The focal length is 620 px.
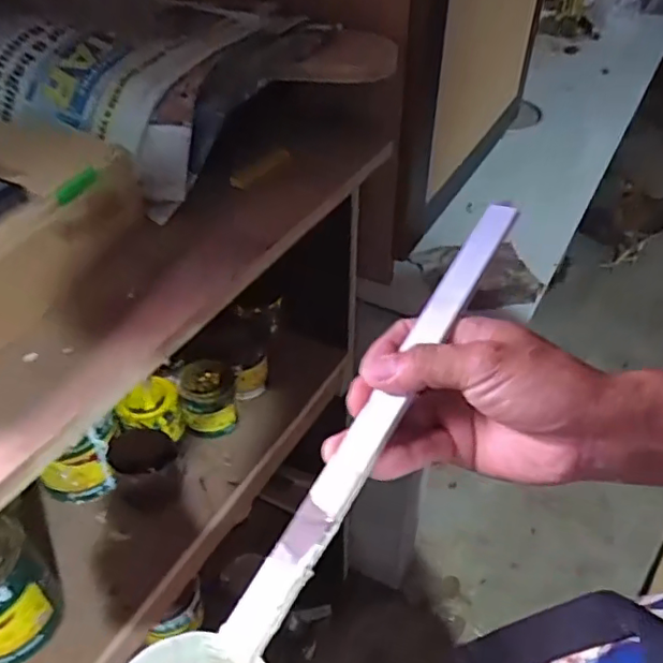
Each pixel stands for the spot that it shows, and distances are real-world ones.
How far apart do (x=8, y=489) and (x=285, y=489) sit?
31.72 inches

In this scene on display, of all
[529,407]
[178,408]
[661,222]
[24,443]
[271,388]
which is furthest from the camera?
[661,222]

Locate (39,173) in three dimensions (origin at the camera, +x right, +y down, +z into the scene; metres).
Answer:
(-0.230, -0.124, 0.497)

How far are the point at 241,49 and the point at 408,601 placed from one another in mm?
1209

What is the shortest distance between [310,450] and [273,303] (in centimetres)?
39.7

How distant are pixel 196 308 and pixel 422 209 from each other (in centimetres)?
70.4

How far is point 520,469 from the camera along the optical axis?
330 millimetres

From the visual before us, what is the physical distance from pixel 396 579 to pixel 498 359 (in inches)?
48.55

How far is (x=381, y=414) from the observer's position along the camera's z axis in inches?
13.08

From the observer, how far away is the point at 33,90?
1.995ft

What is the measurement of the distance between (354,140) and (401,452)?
1.750 ft

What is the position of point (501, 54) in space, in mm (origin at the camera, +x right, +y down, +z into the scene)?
(240, -390, 904)

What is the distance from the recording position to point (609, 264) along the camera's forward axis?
2.397m

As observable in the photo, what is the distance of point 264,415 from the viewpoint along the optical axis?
0.903 meters

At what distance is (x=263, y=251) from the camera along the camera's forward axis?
0.564m

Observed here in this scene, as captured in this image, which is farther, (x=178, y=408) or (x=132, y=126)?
(x=178, y=408)

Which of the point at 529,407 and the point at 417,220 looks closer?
the point at 529,407

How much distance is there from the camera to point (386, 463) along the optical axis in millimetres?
322

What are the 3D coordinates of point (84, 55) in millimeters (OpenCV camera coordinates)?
(-230, -255, 594)

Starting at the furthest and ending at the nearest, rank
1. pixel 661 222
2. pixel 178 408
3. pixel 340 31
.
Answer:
pixel 661 222
pixel 178 408
pixel 340 31

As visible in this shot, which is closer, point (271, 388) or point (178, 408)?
point (178, 408)

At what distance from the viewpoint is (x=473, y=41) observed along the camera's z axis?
2.862 feet

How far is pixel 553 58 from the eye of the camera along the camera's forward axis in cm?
160.4
